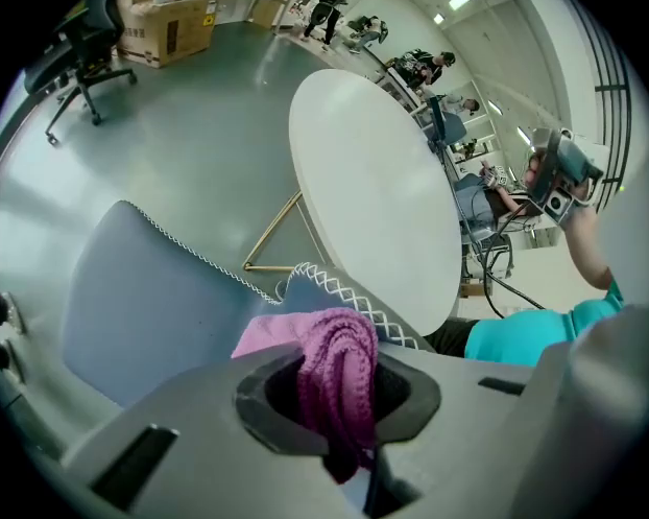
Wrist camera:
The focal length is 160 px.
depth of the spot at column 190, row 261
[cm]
Its depth is about 23.7cm.
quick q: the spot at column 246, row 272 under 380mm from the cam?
No.
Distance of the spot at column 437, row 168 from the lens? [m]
I'd say 0.338m.
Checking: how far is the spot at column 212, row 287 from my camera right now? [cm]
The camera is 25.1cm from the spot at column 212, row 287.
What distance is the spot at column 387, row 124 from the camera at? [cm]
Depth: 20.8cm.
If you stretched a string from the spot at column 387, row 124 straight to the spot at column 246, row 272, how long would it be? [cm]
approx 75.9cm
